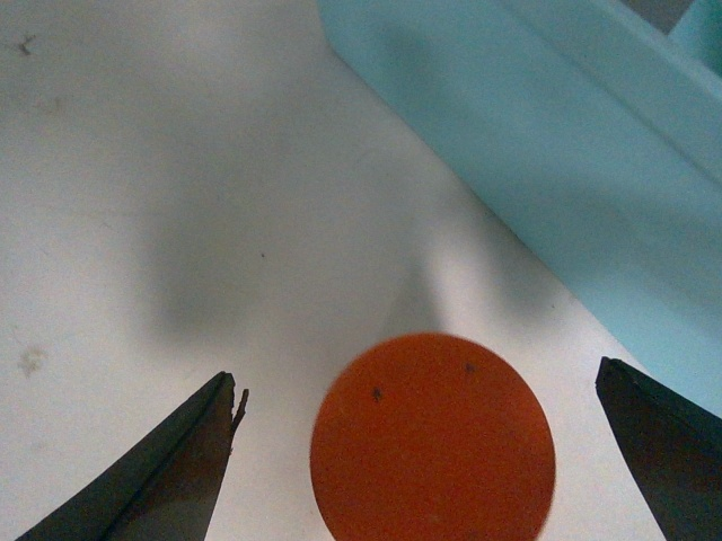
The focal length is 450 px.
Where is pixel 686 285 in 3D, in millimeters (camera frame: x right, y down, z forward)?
(88, 3, 121)

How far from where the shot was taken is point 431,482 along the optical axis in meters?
0.08

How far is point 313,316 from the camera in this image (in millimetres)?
168

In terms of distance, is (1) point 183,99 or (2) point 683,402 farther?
(1) point 183,99

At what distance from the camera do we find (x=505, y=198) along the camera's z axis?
16.9 centimetres

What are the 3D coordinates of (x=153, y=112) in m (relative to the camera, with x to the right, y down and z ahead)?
(-0.090, -0.071, 0.193)

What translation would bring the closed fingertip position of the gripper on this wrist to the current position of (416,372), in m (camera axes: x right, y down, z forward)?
(0.002, -0.004, -0.016)

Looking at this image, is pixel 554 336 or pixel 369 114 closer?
pixel 554 336

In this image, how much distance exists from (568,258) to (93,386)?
0.17 metres

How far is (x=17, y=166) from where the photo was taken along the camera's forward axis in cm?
18.4

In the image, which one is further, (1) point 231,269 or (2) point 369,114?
(2) point 369,114

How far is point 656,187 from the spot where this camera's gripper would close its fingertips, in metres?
0.08

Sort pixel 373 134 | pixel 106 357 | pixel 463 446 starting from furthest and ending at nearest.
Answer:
pixel 373 134
pixel 106 357
pixel 463 446

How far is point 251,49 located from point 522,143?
13.5cm

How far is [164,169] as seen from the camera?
185mm

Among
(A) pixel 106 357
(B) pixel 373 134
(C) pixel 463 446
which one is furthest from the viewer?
(B) pixel 373 134

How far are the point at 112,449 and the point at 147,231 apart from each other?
0.08m

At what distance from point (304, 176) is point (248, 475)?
115 millimetres

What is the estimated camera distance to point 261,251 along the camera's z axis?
6.89 inches

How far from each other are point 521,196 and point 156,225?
140 millimetres

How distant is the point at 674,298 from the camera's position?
0.13 metres

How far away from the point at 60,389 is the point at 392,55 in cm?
17.0

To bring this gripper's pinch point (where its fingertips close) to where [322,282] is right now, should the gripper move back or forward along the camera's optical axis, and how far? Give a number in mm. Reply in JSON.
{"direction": "forward", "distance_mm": 72}

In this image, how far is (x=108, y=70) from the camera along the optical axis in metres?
0.20

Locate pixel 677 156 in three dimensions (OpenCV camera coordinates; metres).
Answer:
(0.069, -0.026, 0.098)

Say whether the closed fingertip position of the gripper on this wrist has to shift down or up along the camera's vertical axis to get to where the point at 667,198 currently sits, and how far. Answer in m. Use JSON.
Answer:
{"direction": "up", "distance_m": 0.041}

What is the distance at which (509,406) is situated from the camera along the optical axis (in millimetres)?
82
